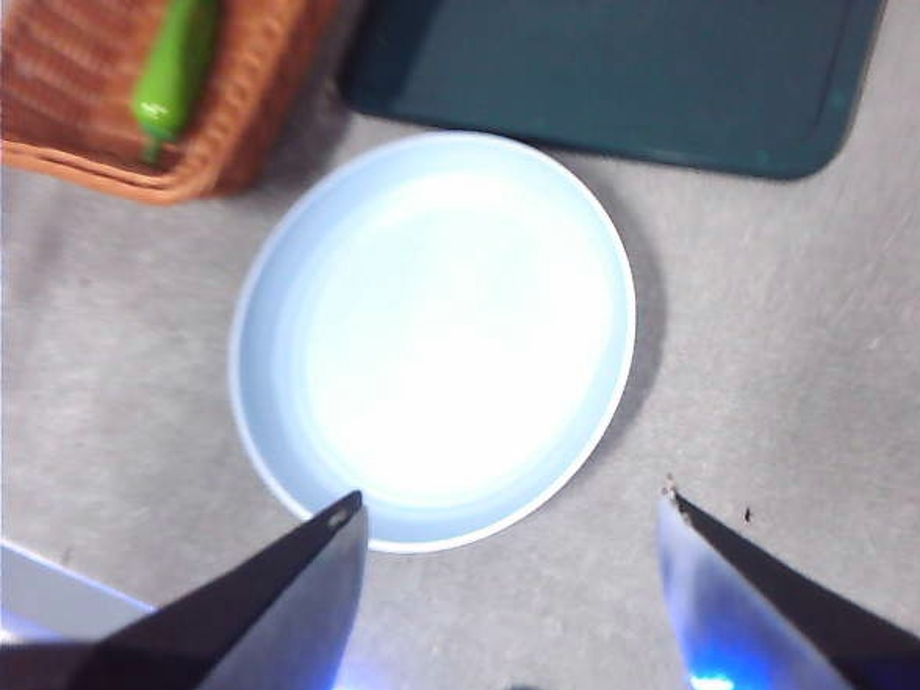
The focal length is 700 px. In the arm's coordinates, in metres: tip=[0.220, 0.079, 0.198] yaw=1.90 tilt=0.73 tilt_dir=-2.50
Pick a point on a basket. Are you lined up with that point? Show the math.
Basket: pixel (258, 110)
Going straight down, the gripper lands at: (627, 579)
Error right in the image: about -0.173 m
Error up in the image: about 0.228 m
Image right, in the arm's axes = (cos(yaw), sin(yaw)) = (cos(1.90), sin(1.90)) = (-0.323, 0.946)
Image up, in the arm's axes = (-sin(yaw), cos(yaw)) = (-0.946, -0.323)
Move = error right * image right + error up * image up = -0.173 * (-0.323, 0.946) + 0.228 * (-0.946, -0.323) = (-0.160, -0.237) m
Goal = tip + move = (0.220, 0.079) + (-0.160, -0.237) = (0.060, -0.158) m
Length of the move = sqrt((-0.160)^2 + (-0.237)^2) = 0.286 m
Lined up (within 0.02 m)? 0.286 >= 0.02, so no
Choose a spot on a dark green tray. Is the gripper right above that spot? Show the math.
Dark green tray: pixel (628, 71)
Going straight down, the gripper lands at: (627, 579)
Error right in the image: about 0.011 m
Error up in the image: about 0.240 m
Image right, in the arm's axes = (cos(yaw), sin(yaw)) = (cos(1.90), sin(1.90)) = (-0.323, 0.946)
Image up, in the arm's axes = (-sin(yaw), cos(yaw)) = (-0.946, -0.323)
Move = error right * image right + error up * image up = 0.011 * (-0.323, 0.946) + 0.240 * (-0.946, -0.323) = (-0.231, -0.067) m
Goal = tip + move = (0.220, 0.079) + (-0.231, -0.067) = (-0.011, 0.012) m
Length of the move = sqrt((-0.231)^2 + (-0.067)^2) = 0.241 m
Lined up (within 0.02 m)? 0.241 >= 0.02, so no
